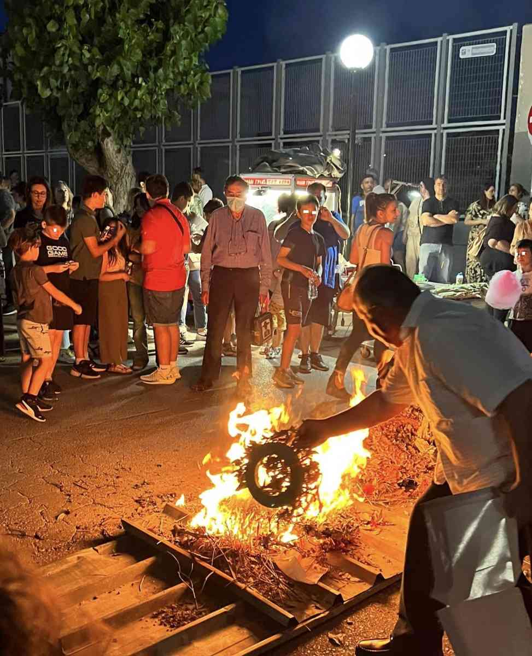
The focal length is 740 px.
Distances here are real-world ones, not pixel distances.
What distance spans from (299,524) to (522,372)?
2.08m

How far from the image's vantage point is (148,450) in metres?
6.34

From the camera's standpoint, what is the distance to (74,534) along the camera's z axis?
4785mm

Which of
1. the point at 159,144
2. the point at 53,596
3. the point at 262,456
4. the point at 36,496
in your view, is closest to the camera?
the point at 53,596

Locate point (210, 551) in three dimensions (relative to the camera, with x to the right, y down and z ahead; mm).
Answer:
(-320, 1280, 4246)

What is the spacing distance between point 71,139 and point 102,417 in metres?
10.4

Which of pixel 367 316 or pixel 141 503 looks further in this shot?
pixel 141 503

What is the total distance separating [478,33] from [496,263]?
7.34m

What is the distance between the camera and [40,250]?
7.43 metres

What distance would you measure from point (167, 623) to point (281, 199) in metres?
7.12

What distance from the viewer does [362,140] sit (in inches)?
723

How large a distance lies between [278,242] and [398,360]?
665 cm

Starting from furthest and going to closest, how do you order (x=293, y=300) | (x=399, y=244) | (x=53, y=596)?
(x=399, y=244), (x=293, y=300), (x=53, y=596)

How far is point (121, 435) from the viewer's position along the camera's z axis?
264 inches

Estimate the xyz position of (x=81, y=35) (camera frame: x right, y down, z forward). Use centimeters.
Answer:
(-363, -576, 1458)

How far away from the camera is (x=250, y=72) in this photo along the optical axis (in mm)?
20547

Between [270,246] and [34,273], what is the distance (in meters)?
2.88

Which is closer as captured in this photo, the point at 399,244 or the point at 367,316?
the point at 367,316

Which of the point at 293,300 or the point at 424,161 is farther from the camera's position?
the point at 424,161

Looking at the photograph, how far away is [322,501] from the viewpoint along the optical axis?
15.3ft

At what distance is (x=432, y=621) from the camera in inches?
125

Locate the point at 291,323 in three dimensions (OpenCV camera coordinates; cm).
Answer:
(29, -5, 852)

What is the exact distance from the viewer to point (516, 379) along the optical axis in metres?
2.79
